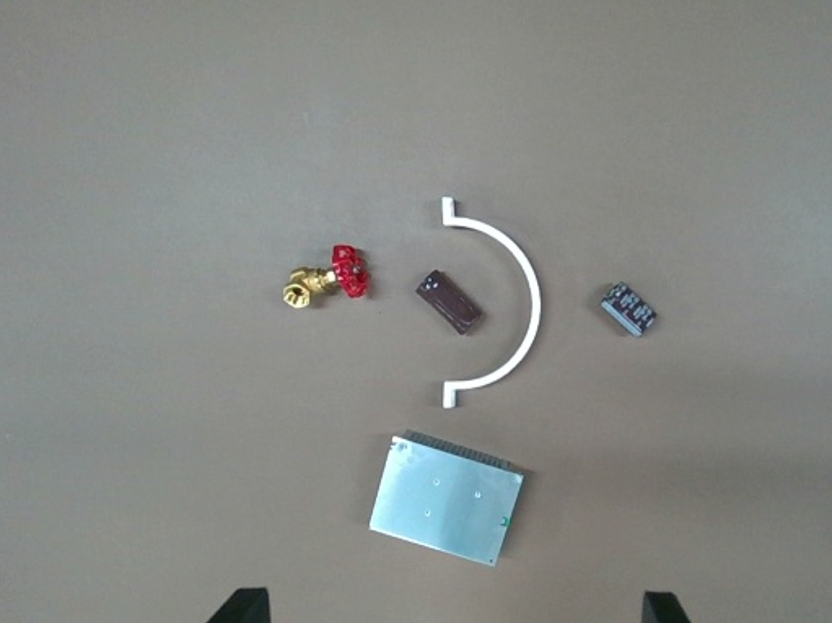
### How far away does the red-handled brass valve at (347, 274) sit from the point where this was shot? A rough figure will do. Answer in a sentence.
The range from the camera to the red-handled brass valve at (347, 274) is 57 centimetres.

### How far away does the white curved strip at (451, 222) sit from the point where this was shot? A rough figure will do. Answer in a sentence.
The range from the camera to the white curved strip at (451, 222) is 58 centimetres.

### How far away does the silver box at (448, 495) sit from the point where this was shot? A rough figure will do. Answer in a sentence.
The range from the camera to the silver box at (448, 495) is 61 centimetres.

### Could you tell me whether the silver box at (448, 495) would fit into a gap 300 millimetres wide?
yes

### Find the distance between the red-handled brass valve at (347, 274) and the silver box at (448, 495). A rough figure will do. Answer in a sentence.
A straight line from the red-handled brass valve at (347, 274) to the silver box at (448, 495) would be 23 centimetres long.

